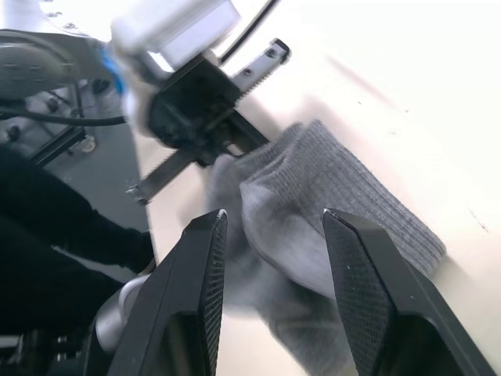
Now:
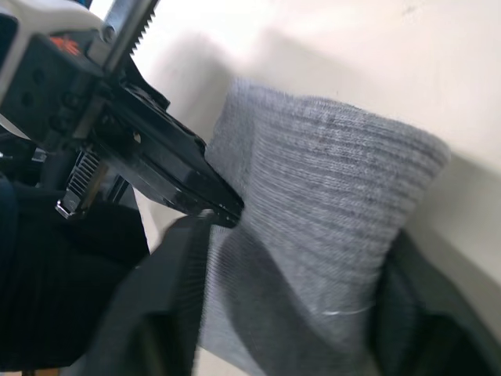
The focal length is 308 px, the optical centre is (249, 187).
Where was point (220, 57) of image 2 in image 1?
[249, 106]
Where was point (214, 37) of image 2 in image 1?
hidden
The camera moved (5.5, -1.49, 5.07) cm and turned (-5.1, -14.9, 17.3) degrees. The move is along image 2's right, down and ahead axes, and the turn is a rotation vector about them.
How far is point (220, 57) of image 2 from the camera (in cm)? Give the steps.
In image 1: (249, 106)
Lens distortion: small
With the camera's turn undone = (249, 106) rotated by (5.1, 14.9, -17.3) degrees = (301, 65)
Shift in x = 301 - 220 = 81 px
Pixels from centre = 301 - 249 = 52 px
Depth = (focal length × move right - pixels from centre × move ahead) / shift = (308 × 5.5 - 52 × 5.07) / 81 = (1694 - 263.64) / 81 = 1430.36 / 81 = 17.7 cm
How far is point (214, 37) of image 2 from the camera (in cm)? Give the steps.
In image 1: hidden, so can't triangulate
Depth by eye ≈ 18.7 cm
